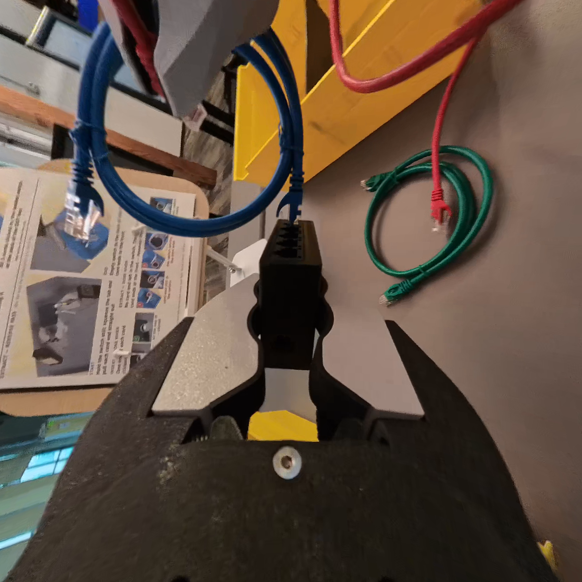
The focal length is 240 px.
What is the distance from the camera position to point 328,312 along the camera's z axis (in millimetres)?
98

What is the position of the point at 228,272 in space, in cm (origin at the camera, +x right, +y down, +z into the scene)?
(-15.4, -4.5, 60.1)

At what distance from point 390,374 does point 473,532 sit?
3.5 centimetres

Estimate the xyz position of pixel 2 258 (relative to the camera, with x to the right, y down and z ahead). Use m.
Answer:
(-0.367, -0.041, 0.311)

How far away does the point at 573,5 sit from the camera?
0.567ft

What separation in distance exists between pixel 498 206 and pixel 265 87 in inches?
16.77

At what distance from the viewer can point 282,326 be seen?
10.3 cm

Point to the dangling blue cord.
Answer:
(188, 220)

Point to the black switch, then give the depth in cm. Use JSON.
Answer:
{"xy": [291, 277], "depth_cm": 9.3}

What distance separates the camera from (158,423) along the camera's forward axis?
6.0cm

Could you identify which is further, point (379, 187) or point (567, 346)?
point (379, 187)

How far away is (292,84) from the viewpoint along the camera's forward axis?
0.119m

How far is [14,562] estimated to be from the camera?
9.923 ft

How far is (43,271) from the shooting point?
1.044ft

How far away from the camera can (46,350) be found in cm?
30.6

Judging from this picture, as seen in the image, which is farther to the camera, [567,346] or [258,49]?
[258,49]

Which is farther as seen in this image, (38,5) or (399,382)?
(38,5)

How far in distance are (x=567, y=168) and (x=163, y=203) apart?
0.440 metres

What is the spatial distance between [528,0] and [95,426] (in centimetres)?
37.8
